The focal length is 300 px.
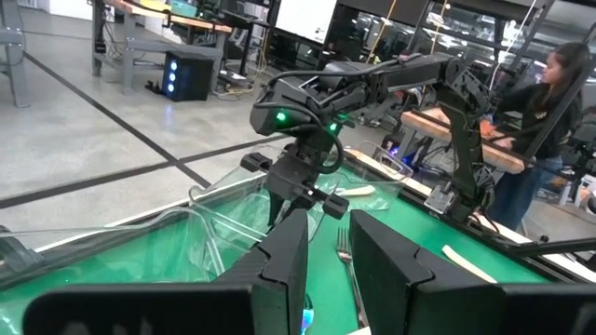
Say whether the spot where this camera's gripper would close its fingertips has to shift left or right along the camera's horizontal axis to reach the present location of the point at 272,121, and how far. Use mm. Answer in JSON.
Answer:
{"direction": "left", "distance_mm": 46}

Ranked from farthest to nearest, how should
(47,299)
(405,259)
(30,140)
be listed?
(30,140) > (405,259) > (47,299)

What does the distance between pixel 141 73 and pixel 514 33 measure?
463.7 centimetres

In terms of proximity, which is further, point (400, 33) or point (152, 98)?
point (400, 33)

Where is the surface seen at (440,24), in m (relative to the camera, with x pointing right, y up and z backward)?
(1.939, 2.035, -4.171)

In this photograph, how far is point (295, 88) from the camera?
38.1cm

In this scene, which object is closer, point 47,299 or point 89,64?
point 47,299

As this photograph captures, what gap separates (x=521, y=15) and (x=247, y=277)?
16.432 ft

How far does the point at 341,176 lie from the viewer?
77.3 cm

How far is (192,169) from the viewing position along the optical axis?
2129 mm

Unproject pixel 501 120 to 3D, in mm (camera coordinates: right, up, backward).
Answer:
(1346, 335, -2006)

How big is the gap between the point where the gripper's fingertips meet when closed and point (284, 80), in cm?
36.2

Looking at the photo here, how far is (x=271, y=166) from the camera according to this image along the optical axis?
16.55 inches

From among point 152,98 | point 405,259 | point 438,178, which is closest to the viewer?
point 405,259

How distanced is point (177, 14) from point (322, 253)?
3195mm

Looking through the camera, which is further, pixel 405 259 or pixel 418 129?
pixel 418 129

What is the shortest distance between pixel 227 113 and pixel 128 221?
2994mm

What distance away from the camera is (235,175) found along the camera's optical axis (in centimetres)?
58.7

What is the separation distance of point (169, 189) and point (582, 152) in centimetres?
243.4

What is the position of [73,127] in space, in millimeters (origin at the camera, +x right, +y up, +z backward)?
(-1661, 309, -2173)

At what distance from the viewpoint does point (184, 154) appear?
229.5cm

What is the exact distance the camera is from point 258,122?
0.39 m

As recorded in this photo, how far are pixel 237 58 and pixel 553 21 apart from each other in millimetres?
4113

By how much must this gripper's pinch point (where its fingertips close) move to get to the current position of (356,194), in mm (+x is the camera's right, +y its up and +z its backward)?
(118, -38, -595)

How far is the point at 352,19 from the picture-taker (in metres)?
4.55

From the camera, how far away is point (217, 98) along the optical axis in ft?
11.87

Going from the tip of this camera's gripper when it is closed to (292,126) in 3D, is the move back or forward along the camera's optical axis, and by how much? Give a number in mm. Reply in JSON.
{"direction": "forward", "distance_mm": 291}
